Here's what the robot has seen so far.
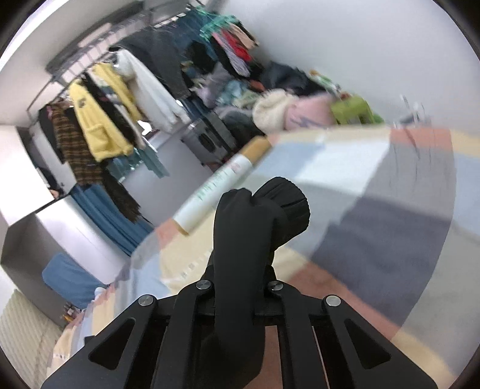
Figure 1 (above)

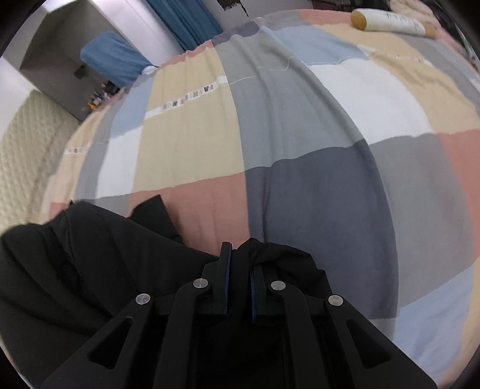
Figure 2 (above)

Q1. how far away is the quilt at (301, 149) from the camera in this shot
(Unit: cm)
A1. 19.5

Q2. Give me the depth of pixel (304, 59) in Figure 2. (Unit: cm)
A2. 24.8

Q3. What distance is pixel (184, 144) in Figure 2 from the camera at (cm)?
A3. 29.2

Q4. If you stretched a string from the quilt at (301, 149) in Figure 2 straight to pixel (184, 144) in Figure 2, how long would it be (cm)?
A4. 19.0

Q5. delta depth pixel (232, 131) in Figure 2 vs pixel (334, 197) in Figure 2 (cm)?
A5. 9.4

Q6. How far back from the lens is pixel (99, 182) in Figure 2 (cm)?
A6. 37.2

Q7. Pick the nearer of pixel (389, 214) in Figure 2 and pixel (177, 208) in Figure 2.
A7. pixel (389, 214) in Figure 2

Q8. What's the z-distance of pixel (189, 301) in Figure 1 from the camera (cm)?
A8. 6.7

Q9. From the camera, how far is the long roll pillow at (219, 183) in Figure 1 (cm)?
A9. 56.8

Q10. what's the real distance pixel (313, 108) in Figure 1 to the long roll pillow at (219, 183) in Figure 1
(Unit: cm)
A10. 95.1

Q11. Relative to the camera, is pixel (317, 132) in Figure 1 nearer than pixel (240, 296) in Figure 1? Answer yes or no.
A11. no

